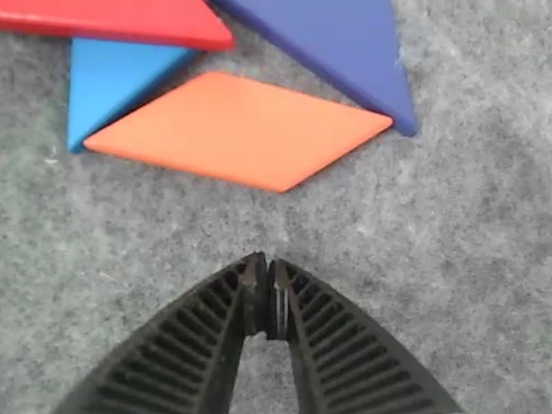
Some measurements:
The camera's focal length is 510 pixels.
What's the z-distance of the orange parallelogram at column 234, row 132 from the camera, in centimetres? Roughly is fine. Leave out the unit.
13
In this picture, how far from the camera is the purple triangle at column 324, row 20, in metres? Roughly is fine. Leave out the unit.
0.13
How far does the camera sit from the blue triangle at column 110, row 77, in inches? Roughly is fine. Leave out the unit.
5
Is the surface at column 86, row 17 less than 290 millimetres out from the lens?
yes
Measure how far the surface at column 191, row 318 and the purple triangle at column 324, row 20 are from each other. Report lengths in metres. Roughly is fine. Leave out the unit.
0.08
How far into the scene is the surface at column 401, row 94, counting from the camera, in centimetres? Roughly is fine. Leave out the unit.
13
